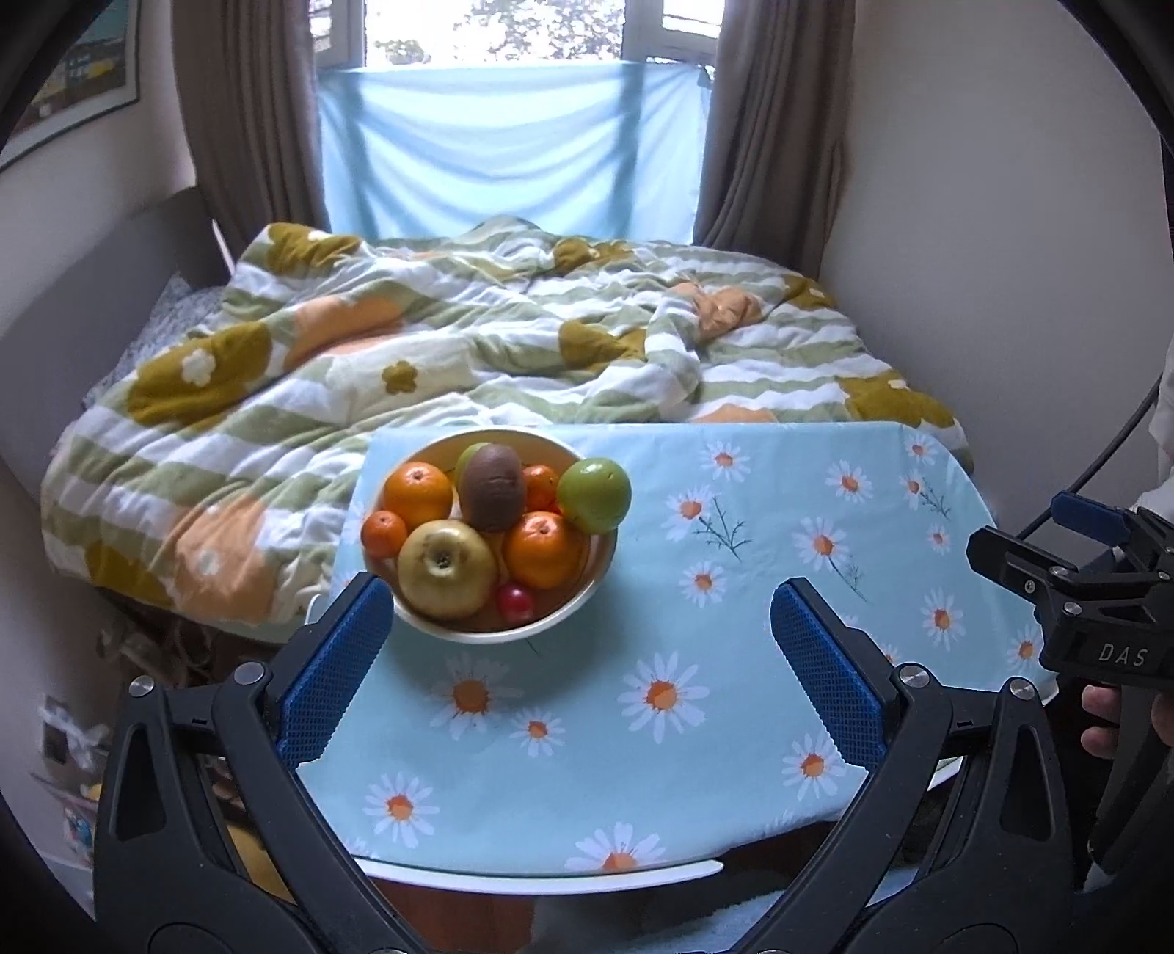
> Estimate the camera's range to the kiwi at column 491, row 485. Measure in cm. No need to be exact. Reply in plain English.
In this image, the depth of the kiwi at column 491, row 485 is roughly 31 centimeters.
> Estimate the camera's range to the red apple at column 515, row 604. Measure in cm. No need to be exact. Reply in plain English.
In this image, the depth of the red apple at column 515, row 604 is roughly 29 centimeters.
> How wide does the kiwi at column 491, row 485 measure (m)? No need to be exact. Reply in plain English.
Width-wise, the kiwi at column 491, row 485 comes in at 0.05 meters.
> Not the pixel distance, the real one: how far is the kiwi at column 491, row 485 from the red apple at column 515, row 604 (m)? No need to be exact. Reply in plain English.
The red apple at column 515, row 604 lies at a distance from the kiwi at column 491, row 485 of about 0.08 meters.
